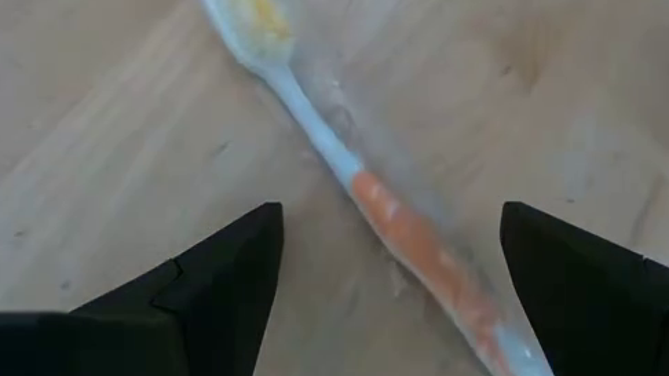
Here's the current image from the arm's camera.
Compute the lateral displacement of the orange-and-white toothbrush at (315, 135) from the center of the fingertips. Tell me briefly.
Answer:
0.019 metres to the left.
Report the orange-and-white toothbrush at (315, 135)'s offset above or below the gripper's aim line in the gripper's own frame. Answer in a sentence.
Answer:
That's 0.016 metres up, gripper frame.
If I'm looking through this camera, how far away is the orange-and-white toothbrush at (315, 135)? Tell me briefly.
Answer:
Roughly 0.117 metres from the viewpoint.
